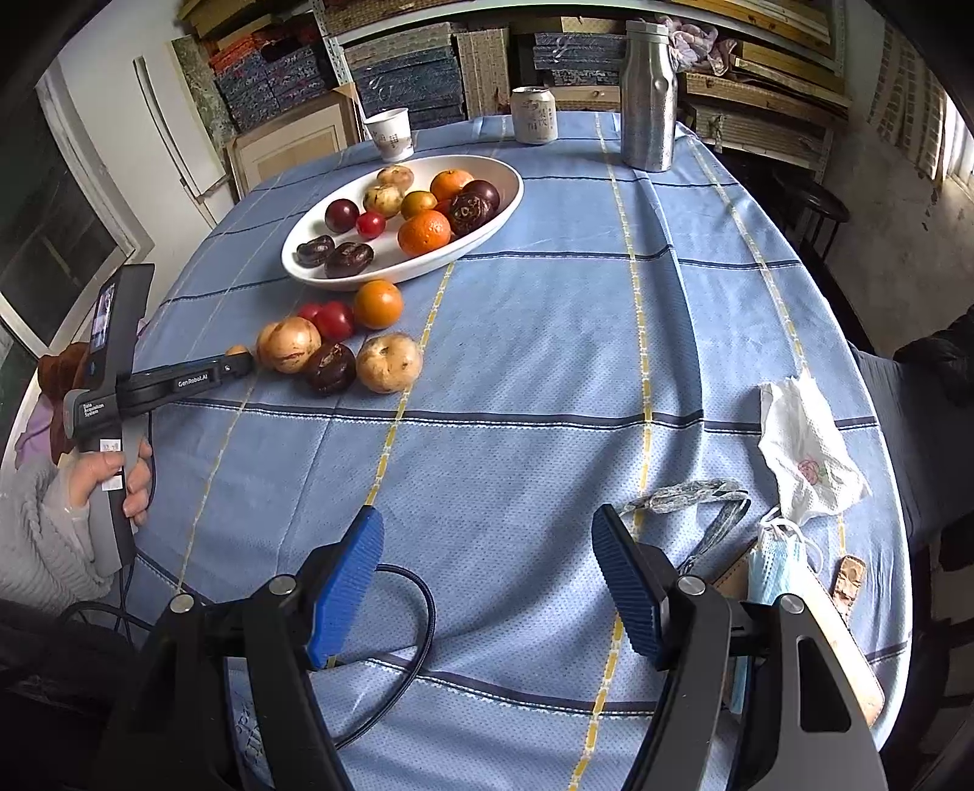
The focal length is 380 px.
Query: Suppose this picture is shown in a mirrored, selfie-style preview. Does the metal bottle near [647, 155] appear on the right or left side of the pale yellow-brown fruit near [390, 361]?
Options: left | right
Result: left
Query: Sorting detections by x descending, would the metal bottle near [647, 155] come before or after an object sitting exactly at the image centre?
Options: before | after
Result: before
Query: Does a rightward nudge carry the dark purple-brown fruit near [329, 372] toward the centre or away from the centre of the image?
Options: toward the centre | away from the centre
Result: toward the centre
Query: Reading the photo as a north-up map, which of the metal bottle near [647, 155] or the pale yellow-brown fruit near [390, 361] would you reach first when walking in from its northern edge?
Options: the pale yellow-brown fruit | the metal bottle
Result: the metal bottle
